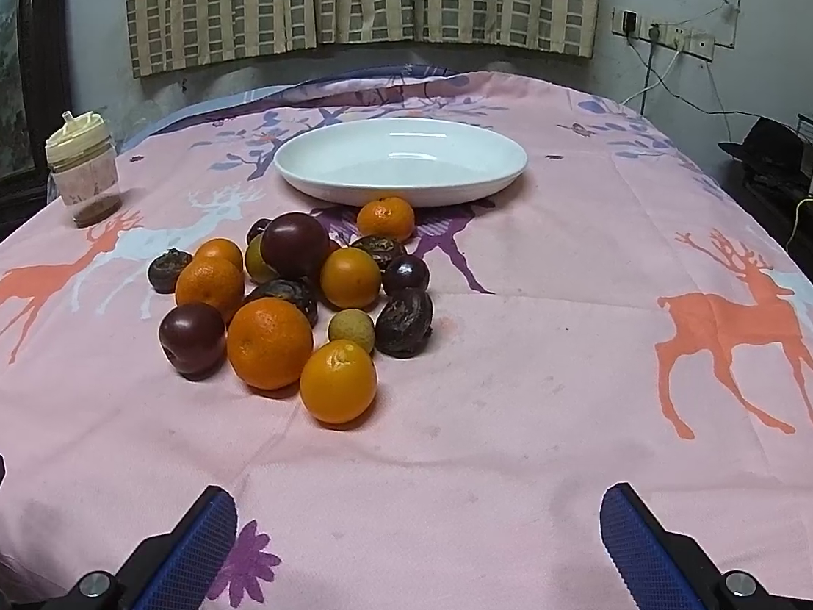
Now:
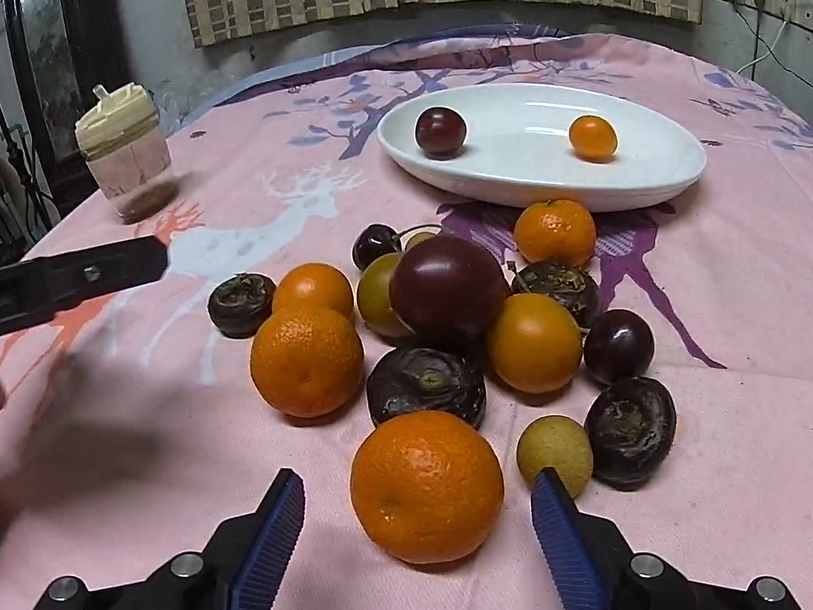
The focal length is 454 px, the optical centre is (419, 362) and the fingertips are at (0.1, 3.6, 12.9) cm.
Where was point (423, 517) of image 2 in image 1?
[261, 343]
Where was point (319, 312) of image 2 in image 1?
[218, 261]
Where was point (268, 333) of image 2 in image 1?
[187, 271]
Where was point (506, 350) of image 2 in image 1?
[328, 279]
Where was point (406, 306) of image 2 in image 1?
[269, 254]
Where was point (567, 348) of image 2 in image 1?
[365, 275]
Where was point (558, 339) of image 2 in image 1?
[359, 270]
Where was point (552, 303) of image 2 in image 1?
[362, 253]
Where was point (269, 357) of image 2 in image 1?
[185, 284]
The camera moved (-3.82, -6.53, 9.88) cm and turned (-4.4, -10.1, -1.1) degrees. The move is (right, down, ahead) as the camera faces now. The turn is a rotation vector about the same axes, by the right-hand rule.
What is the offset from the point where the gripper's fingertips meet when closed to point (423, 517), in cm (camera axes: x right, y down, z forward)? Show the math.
In image 1: (261, 343)
Lens distortion: small
Without the rotation = (261, 343) rotated by (4.4, 10.1, 1.1) degrees = (346, 307)
Parallax in y = 307 - 517 = -210 px
Pixels from centre = 307 - 362 = -55 px
Depth = (focal length · move down - pixels from centre · move ahead) / parallax = (454 · (-6.53) - (-55) · 9.88) / (-210) = (-2964.62 - (-543.4)) / (-210) = -2421.22 / (-210) = 11.5 cm
Right of the camera ≈ 0.1 cm
Down from the camera ≈ 4.1 cm
From the fingertips = (right, down, depth) - fingertips = (0.1, 4.1, 11.5) - (0.1, 3.6, 12.9) = (0.0, 0.5, -1.4) cm
Between the fingers? yes
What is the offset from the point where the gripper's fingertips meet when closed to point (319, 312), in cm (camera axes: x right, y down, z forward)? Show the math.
In image 1: (218, 261)
Lens distortion: too large to triangulate
Estimated depth ≈ 16.6 cm
Right of the camera = (x - centre x) · depth / focal length = (319 - 419) · 16.6 / 454 = -3.7 cm
Down from the camera = (y - centre y) · depth / focal length = (312 - 362) · 16.6 / 454 = -1.8 cm
From the fingertips = (right, down, depth) - fingertips = (-3.7, -1.8, 16.6) - (0.1, 3.6, 12.9) = (-3.8, -5.4, 3.7) cm
Between the fingers? no
